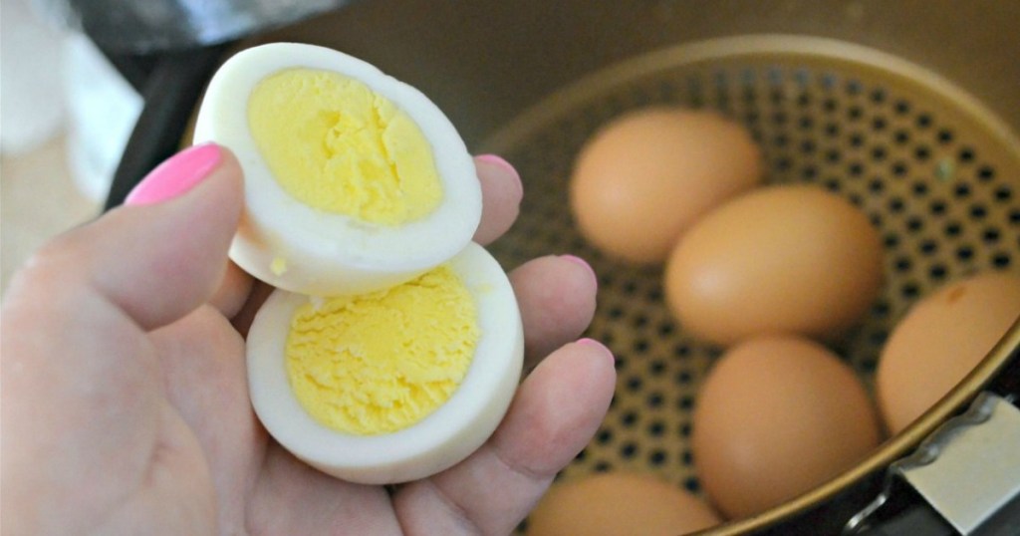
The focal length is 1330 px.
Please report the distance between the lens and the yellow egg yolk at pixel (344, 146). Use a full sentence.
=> The yellow egg yolk at pixel (344, 146) appears at a camera distance of 9.6 inches.
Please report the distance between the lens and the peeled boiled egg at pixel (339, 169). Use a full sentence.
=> The peeled boiled egg at pixel (339, 169) appears at a camera distance of 9.5 inches.
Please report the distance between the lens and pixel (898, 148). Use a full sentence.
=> Pixel (898, 148) appears at a camera distance of 13.9 inches.
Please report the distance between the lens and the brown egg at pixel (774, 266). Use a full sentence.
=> The brown egg at pixel (774, 266) appears at a camera distance of 12.0 inches.
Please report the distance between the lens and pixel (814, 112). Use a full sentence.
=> Pixel (814, 112) appears at a camera distance of 14.6 inches.
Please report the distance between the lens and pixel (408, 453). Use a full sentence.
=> Pixel (408, 453) appears at a camera distance of 9.4 inches.
